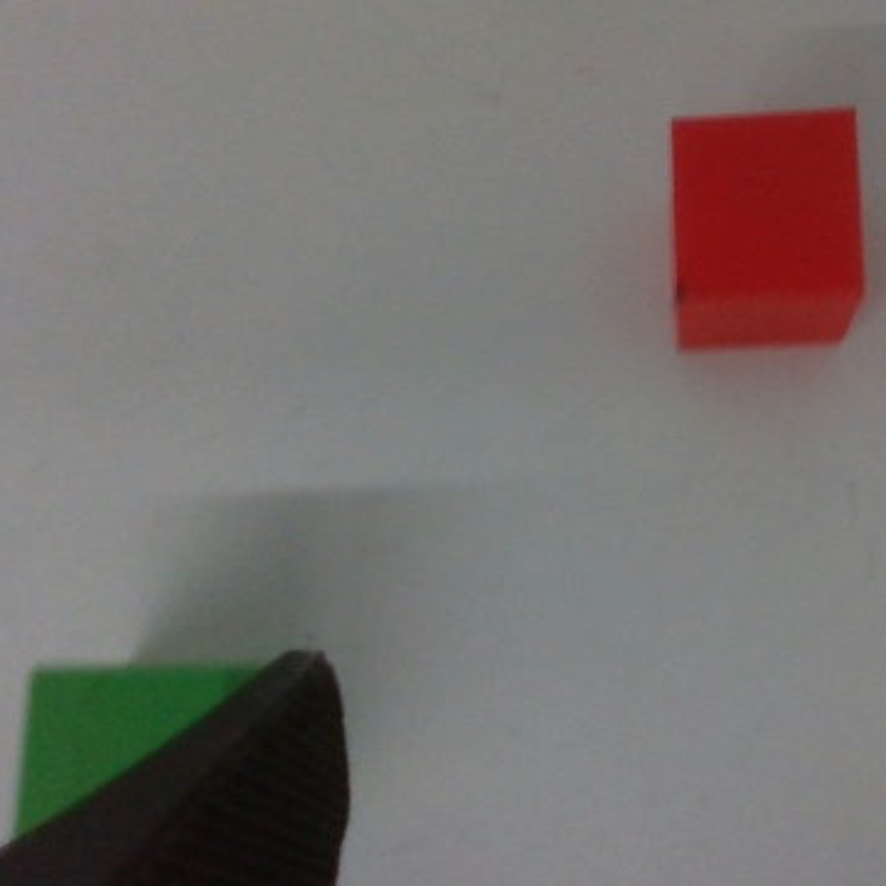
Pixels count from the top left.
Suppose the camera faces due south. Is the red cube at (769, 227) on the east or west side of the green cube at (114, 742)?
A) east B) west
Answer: B
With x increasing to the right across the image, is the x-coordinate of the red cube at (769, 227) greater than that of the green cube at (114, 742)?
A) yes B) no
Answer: A
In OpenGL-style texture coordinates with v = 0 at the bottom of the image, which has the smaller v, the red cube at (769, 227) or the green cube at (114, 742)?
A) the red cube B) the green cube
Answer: B
